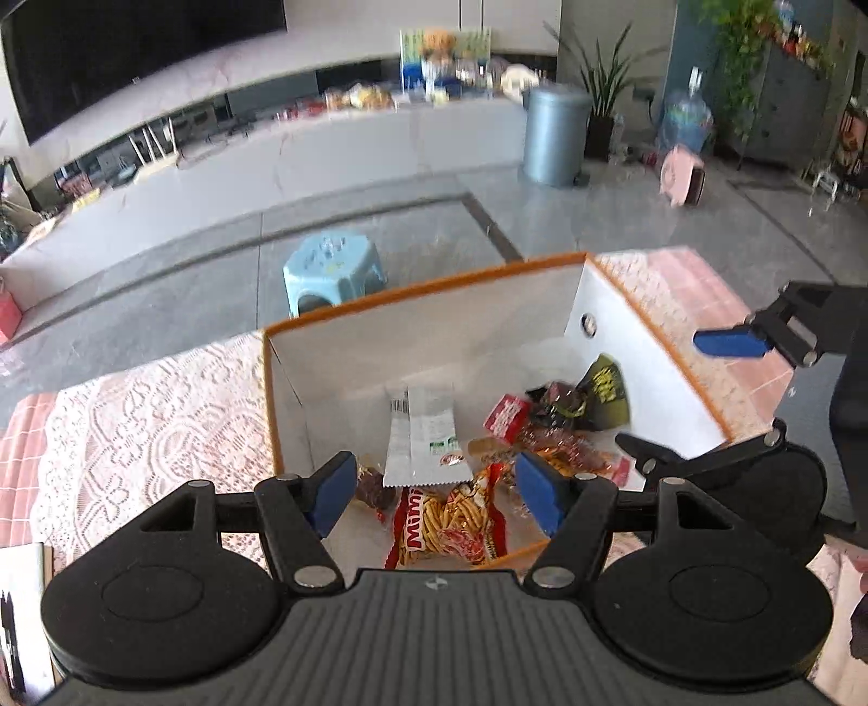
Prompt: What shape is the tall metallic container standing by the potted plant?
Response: It is a cylinder.

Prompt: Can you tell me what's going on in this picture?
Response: A black gripper with blue-padded fingers is held over an open white box of packaged snacks on a lace-covered table, with a living area behind it.

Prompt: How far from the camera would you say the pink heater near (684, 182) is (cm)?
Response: 133.6 centimeters

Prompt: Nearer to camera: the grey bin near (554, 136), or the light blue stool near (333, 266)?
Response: the light blue stool

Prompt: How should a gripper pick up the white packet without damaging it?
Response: Pinch it gently by an edge so the wrapper doesn't burst.

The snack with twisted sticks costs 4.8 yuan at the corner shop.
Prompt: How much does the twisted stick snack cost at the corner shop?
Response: 4.8 yuan

